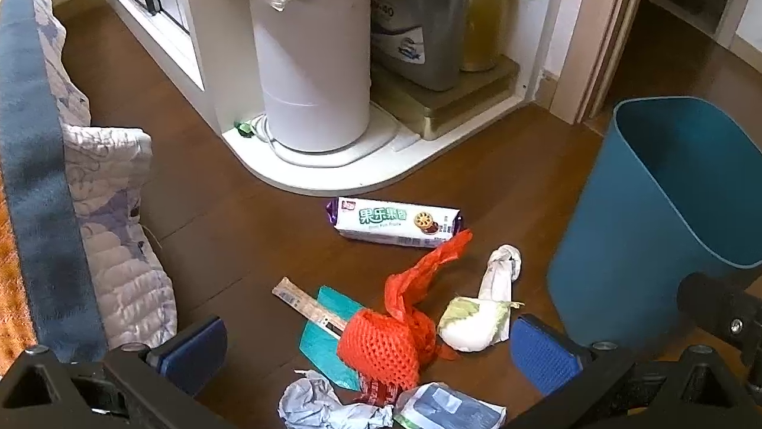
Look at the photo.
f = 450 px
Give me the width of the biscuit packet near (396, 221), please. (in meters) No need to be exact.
Looks like 0.06 meters.
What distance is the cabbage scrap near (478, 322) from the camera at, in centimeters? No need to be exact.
53 centimeters, roughly.
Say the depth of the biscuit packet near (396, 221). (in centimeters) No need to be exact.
About 60 centimeters from the camera.
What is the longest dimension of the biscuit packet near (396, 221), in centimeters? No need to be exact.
Somewhere around 18 centimeters.
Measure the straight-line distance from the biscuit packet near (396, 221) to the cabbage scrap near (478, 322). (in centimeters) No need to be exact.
Roughly 18 centimeters.
